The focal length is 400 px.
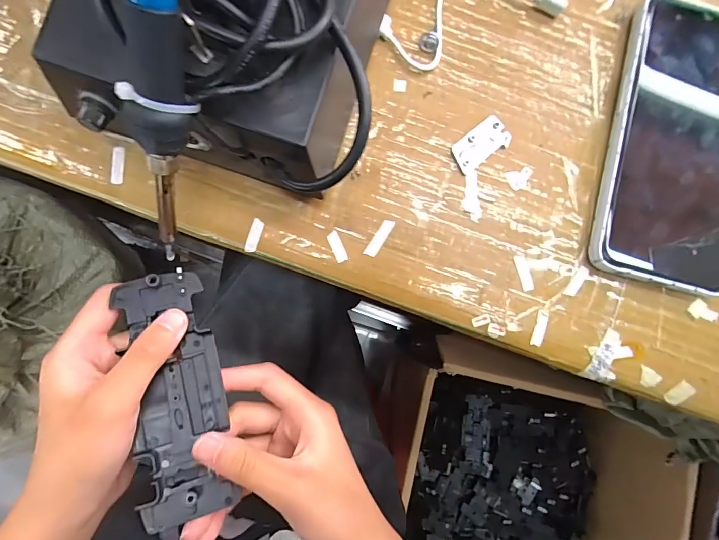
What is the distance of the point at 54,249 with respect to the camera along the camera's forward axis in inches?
19.16

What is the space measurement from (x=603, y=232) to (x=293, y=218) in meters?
0.170

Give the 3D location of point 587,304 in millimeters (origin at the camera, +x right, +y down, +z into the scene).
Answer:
(128, 19, 228)

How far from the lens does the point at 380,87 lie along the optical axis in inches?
9.08

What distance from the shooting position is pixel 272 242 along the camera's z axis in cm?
22.3

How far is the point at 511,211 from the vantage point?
229mm

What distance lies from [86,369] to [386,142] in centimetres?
19.7

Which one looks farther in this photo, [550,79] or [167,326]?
[550,79]

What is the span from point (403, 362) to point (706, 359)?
522 millimetres

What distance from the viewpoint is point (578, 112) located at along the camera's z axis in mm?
236

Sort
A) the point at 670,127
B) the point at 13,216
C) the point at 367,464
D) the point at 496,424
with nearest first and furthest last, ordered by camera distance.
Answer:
the point at 670,127 → the point at 367,464 → the point at 13,216 → the point at 496,424

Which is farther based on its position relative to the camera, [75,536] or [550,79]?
[550,79]

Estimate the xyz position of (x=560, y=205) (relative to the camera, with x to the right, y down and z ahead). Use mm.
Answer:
(115, -37, 232)

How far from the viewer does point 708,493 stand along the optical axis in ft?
2.083

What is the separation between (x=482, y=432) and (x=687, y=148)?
1.960 ft

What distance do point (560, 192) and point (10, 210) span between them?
57.9 centimetres

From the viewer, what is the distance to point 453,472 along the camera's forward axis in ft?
2.303

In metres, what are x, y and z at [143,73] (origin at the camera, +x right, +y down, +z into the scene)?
(-0.077, -0.070, 0.144)

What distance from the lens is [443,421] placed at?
2.412ft

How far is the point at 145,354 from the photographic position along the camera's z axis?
20.0cm

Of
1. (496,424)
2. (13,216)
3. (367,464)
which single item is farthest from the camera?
(496,424)

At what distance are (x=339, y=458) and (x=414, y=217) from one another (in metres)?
0.139
